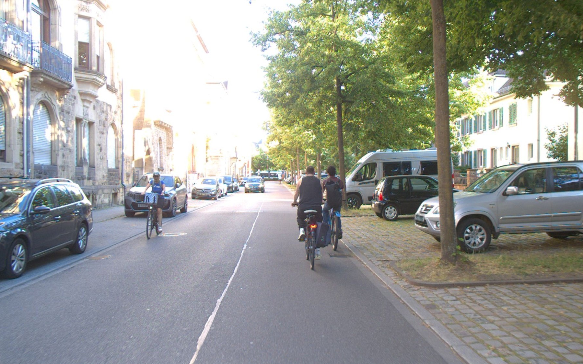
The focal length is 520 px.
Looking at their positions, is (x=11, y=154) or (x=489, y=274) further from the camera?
(x=11, y=154)

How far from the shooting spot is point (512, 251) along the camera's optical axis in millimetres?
9925

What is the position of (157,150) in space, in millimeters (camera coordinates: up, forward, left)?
(1963, 34609, 8872)

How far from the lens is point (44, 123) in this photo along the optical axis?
18.5 metres

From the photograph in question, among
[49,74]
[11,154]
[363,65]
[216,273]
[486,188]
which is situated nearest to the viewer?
[216,273]

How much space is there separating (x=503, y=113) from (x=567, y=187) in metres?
28.7

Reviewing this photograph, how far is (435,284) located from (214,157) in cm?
7027

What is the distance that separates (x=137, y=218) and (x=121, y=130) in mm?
8803

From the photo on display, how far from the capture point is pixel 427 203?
11.2 metres

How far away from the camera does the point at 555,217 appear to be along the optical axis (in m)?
10.2

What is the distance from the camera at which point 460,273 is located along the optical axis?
7.64 m

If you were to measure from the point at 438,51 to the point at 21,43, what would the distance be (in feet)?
42.6

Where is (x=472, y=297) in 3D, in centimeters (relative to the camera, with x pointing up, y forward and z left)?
(-139, 662, -230)

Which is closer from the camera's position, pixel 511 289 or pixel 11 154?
pixel 511 289

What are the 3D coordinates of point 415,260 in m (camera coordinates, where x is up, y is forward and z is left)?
(-1.28, 8.87, -2.10)

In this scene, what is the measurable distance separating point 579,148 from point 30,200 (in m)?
22.8

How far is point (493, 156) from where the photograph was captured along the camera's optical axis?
3892 centimetres

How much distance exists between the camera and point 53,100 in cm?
1860

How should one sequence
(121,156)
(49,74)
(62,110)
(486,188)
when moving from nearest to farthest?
(486,188), (49,74), (62,110), (121,156)

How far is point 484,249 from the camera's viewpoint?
944 cm

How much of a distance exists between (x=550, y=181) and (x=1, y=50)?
14.2 m

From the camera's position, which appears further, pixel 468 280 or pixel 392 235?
pixel 392 235

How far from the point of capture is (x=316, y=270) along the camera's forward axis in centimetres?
871
